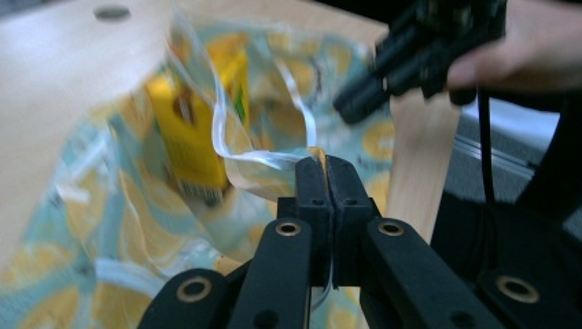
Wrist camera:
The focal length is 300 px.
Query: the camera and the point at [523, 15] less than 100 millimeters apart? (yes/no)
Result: no
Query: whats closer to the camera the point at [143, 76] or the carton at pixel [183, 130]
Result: the carton at pixel [183, 130]
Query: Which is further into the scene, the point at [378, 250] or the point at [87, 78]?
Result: the point at [87, 78]
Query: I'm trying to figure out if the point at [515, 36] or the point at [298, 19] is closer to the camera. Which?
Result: the point at [515, 36]
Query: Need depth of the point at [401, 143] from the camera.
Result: 318 millimeters
